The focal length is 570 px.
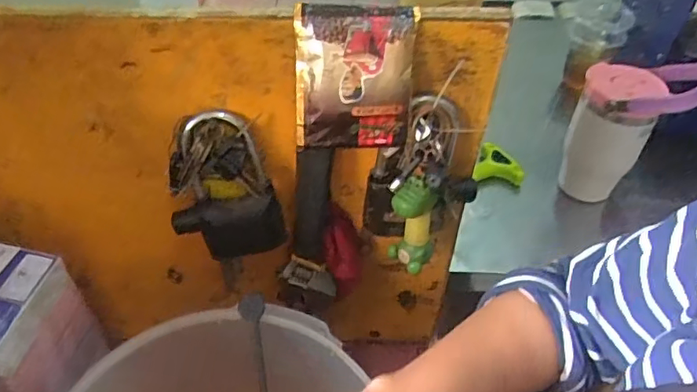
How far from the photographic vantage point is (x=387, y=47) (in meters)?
0.399

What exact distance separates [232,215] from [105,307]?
0.268 metres

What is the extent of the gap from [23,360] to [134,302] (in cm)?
17.3

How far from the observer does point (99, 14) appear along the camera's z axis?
0.394 metres

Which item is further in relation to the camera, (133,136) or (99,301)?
(99,301)

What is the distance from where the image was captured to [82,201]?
0.524 m

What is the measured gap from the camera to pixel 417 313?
2.182ft

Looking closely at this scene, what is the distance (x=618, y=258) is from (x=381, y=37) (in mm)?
214

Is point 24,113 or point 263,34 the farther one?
point 24,113

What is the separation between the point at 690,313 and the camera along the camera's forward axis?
311mm

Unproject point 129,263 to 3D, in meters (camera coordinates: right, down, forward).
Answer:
(-0.232, 0.071, 0.590)

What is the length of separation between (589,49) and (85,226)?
782 mm

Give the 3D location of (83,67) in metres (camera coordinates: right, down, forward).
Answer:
(-0.201, -0.097, 0.423)

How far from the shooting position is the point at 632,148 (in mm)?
723

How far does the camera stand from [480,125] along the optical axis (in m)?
0.463

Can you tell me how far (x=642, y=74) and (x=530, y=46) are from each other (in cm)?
37.8

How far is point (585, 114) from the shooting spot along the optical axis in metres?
0.731

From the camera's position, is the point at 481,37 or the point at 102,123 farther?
the point at 102,123

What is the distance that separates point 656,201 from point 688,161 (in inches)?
3.05

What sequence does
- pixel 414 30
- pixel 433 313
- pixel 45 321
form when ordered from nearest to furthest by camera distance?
pixel 414 30
pixel 45 321
pixel 433 313

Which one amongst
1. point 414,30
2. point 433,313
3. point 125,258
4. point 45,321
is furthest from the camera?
point 433,313

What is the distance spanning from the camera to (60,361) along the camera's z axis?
0.527 metres

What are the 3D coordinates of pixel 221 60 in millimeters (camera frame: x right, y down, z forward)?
(-96, -102, 426)
